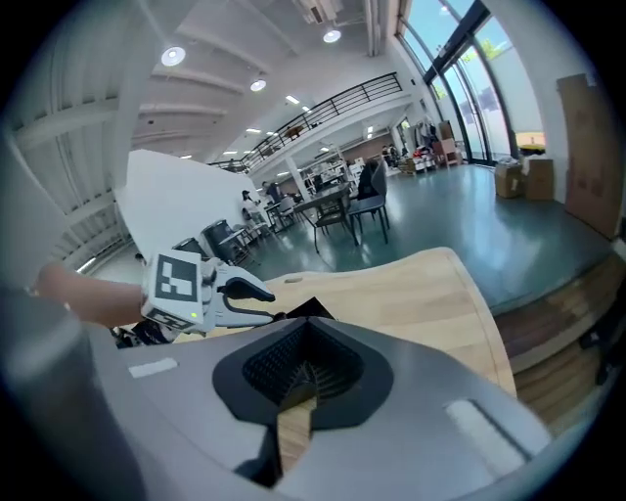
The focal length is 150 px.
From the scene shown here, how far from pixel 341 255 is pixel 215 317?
1509 mm

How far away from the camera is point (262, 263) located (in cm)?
247.9

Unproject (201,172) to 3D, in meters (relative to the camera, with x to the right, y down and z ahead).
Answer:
(-2.927, -1.968, 3.211)

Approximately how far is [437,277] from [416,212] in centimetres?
175.5

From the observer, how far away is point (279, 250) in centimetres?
271.1

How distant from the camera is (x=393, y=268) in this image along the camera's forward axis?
0.485m

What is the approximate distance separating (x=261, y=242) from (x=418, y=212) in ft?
11.636

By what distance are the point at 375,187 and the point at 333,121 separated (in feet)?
16.772

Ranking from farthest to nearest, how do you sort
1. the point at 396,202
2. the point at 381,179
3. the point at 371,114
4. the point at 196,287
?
the point at 371,114 > the point at 396,202 > the point at 381,179 > the point at 196,287

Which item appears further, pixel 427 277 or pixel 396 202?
pixel 396 202

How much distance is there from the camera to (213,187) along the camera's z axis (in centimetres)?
349.4

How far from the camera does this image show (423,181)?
105.80 inches

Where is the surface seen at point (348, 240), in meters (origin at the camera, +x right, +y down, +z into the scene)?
(0.474, -0.077, 1.858)

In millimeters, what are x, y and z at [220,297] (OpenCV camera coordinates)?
(-133, 76, 191)

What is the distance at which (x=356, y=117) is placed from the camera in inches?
161.85

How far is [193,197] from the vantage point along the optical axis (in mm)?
2867

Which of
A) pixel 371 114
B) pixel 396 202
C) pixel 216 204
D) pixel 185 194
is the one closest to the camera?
pixel 396 202

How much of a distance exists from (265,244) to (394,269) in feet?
11.140

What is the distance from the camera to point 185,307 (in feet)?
0.414

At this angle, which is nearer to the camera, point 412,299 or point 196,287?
point 196,287

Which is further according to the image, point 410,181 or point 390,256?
point 410,181

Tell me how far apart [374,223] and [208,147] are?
8.891 meters

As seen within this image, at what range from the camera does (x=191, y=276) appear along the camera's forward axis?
0.490 ft
